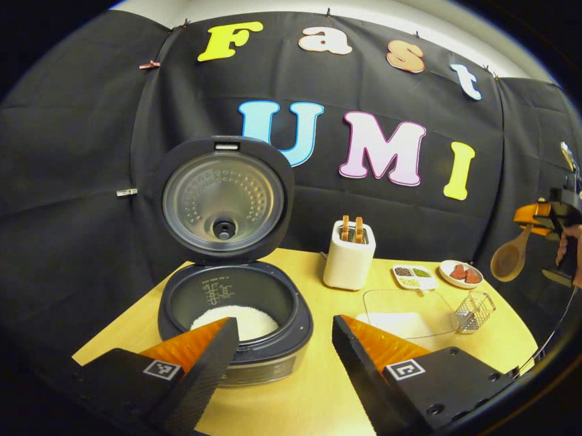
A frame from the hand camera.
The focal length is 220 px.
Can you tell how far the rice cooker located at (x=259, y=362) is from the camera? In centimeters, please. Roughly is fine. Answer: 20 centimeters
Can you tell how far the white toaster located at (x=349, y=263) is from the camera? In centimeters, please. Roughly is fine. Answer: 54 centimeters
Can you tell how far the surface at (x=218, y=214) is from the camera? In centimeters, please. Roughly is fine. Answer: 36 centimeters
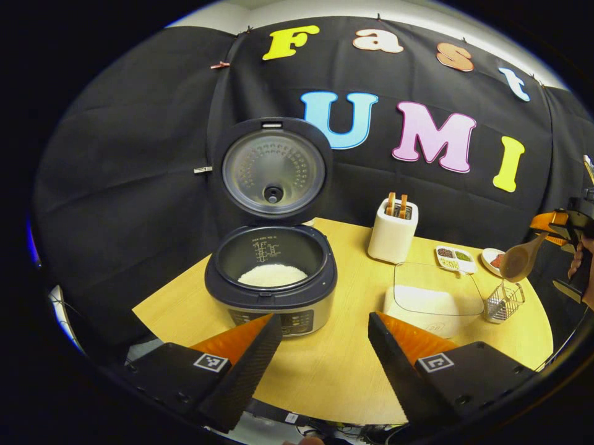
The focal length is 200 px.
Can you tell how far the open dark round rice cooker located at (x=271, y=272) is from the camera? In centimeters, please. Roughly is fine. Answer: 45 centimeters
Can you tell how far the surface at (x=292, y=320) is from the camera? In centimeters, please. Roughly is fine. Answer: 27 centimeters
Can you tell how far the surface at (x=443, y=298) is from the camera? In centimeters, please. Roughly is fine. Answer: 36 centimeters
